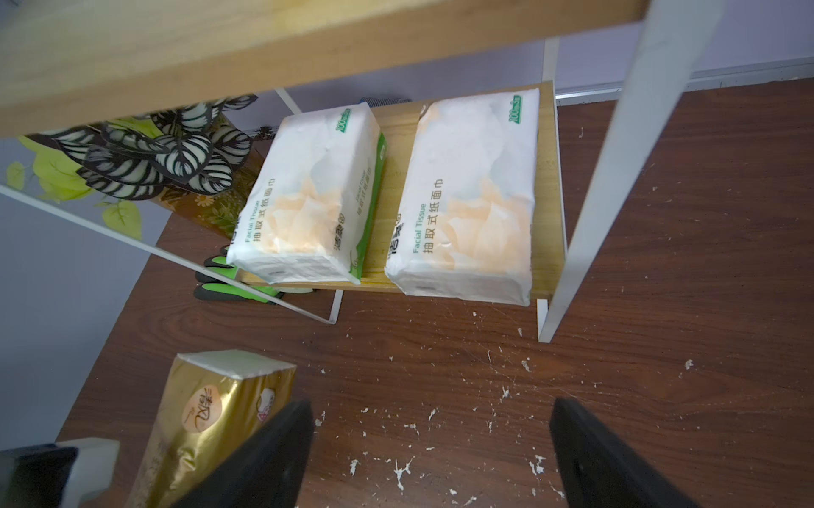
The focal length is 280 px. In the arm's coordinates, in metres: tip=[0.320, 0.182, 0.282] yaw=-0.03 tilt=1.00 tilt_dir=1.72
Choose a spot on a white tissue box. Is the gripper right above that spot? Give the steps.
White tissue box: pixel (462, 235)
Where the gripper would land: (489, 425)
Gap right in the picture: about 0.009 m (as if seen from straight overhead; perspective puts the point's pixel left of the landing spot)
Gap up in the picture: about 0.092 m
Picture right, in the arm's axes = (cos(yaw), sin(yaw)) = (cos(-0.03), sin(-0.03)) = (1.000, -0.030)
Picture up, in the arm's axes = (-sin(yaw), cos(yaw)) = (0.030, 1.000)
Move = gap right * picture right + gap up * picture up = 0.009 * (1.000, -0.030) + 0.092 * (0.030, 1.000) = (0.012, 0.092) m
Target = tip + move = (0.320, 0.182) + (0.012, 0.092) = (0.332, 0.274) m
Distance to move = sqrt(0.012^2 + 0.092^2) = 0.093 m
Lined up (within 0.02 m)? 0.093 >= 0.02, so no
